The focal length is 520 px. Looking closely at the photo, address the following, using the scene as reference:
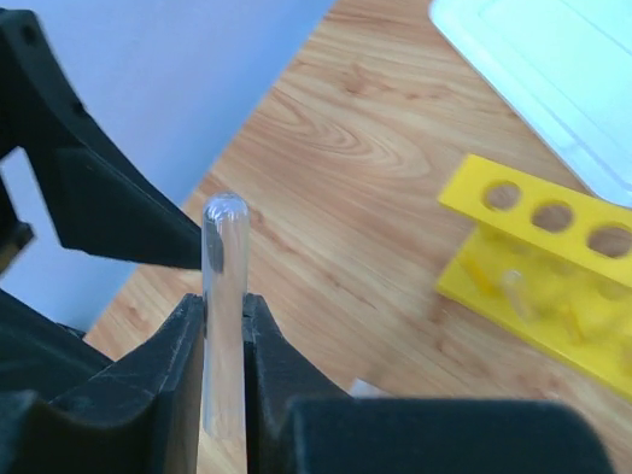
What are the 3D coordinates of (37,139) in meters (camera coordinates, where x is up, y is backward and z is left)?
(0.038, -0.186, 0.106)

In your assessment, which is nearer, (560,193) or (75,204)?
(75,204)

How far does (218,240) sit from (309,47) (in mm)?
528

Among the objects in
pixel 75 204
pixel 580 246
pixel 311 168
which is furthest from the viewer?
pixel 311 168

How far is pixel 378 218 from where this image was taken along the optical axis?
1.558 ft

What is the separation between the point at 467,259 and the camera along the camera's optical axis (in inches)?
16.07

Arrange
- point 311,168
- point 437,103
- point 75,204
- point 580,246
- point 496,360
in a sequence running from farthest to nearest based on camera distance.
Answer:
point 311,168
point 437,103
point 496,360
point 580,246
point 75,204

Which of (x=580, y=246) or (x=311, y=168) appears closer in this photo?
(x=580, y=246)

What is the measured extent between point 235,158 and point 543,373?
0.38m

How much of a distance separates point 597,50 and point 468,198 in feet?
0.67

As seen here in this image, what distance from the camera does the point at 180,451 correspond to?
0.279 ft

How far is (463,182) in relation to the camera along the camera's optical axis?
0.35 metres

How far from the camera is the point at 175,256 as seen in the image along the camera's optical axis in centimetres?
20.8

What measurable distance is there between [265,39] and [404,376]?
437 mm

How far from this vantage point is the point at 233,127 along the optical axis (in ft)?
2.17

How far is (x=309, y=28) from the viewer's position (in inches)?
26.46

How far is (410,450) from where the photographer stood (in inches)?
1.29

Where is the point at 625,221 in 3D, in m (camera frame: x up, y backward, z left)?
(0.008, -0.298, -0.163)

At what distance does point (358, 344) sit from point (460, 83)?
25.5cm

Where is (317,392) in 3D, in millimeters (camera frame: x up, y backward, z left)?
(-24, -80, 0)

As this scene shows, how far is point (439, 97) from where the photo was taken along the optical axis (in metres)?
0.50

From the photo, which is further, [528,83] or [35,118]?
[528,83]

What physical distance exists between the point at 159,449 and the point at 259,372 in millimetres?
25
